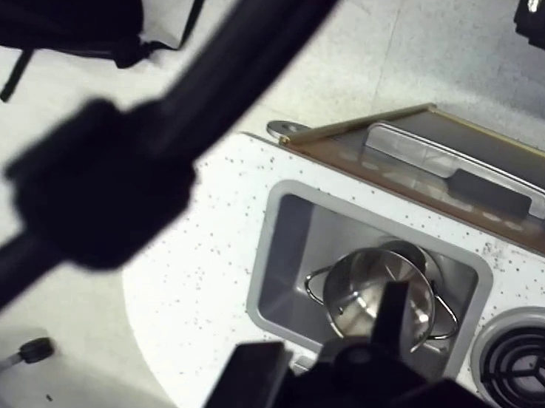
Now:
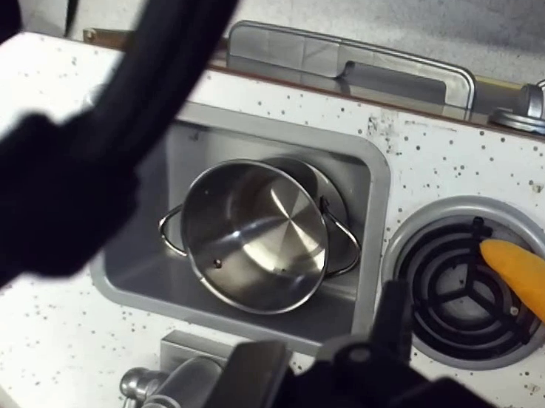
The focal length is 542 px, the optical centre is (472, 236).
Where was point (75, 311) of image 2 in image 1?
[226, 328]
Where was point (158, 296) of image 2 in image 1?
[297, 330]
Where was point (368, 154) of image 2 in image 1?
[480, 266]
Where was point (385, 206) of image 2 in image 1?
[484, 303]
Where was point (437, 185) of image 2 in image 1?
[526, 297]
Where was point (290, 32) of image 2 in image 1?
[417, 138]
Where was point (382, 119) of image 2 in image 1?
[495, 245]
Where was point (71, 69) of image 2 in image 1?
[268, 166]
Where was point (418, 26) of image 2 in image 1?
[492, 95]
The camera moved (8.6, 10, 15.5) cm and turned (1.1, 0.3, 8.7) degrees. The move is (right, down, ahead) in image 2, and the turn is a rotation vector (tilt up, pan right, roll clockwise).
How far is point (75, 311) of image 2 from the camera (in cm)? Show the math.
Match in image 1: (226, 328)
Lens distortion: small
Without the rotation = (226, 328) rotated by (-1.1, -0.3, -8.7) degrees = (239, 376)
Shift in x = 239 - 75 = 164 px
Pixels from centre = 239 - 472 = -233 px
Depth = (focal length * move right - pixels from centre * move ahead) / shift = (542 * 8.6 - (-233) * 15.5) / 164 = (4661.2 - (-3611.5)) / 164 = 8272.7 / 164 = 50.4 cm
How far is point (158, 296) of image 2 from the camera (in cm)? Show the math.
Match in image 1: (297, 330)
Lens distortion: small
Without the rotation = (297, 330) rotated by (-1.1, -0.3, -8.7) degrees = (310, 367)
Shift in x = 310 - 158 = 152 px
Pixels from centre = 310 - 472 = -162 px
Depth = (focal length * move right - pixels from centre * move ahead) / shift = (542 * 8.6 - (-162) * 15.5) / 152 = (4661.2 - (-2511)) / 152 = 7172.2 / 152 = 47.2 cm
